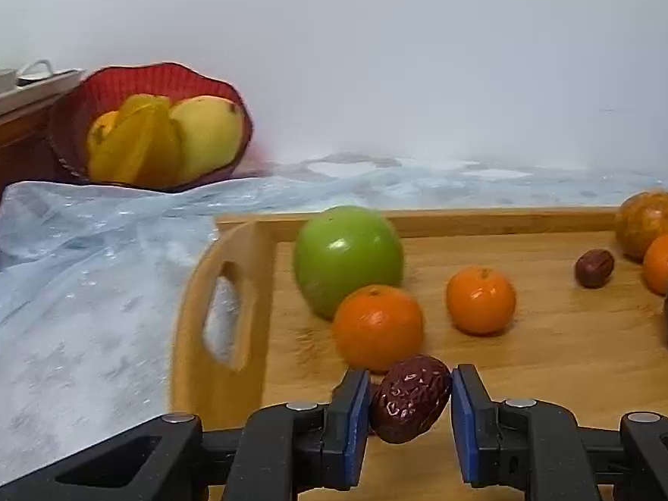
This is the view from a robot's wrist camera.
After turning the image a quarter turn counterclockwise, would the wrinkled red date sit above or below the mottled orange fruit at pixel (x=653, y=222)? Below.
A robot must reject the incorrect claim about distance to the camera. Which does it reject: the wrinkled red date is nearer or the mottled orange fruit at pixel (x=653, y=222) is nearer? The mottled orange fruit is nearer.
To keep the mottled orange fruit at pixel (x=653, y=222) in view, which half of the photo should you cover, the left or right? Left.
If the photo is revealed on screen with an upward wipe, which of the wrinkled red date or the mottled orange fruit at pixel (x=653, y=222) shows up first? The wrinkled red date.
